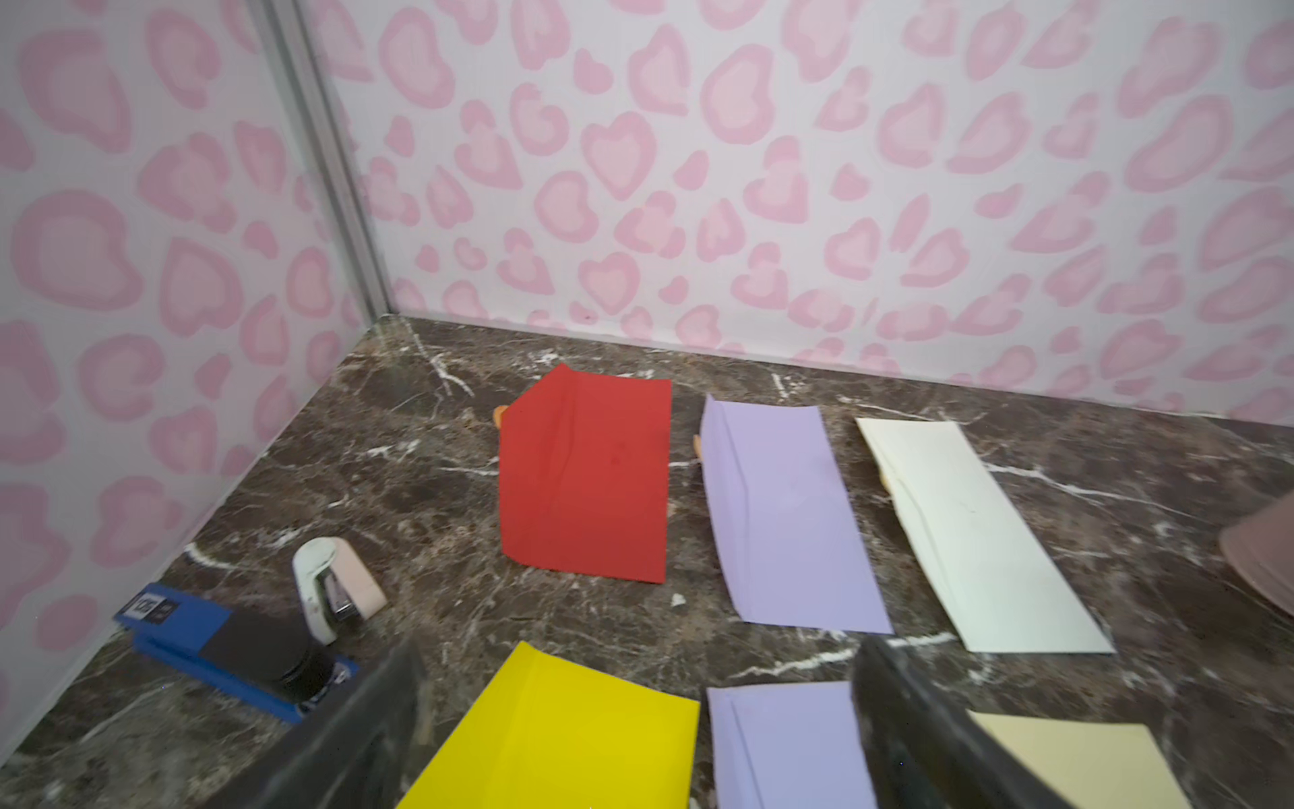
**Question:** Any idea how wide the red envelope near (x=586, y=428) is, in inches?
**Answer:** Approximately 5.8 in.

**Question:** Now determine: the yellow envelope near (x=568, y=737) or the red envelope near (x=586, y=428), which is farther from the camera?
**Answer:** The red envelope.

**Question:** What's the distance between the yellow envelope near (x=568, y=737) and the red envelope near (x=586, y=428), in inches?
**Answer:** Approximately 9.3 in.

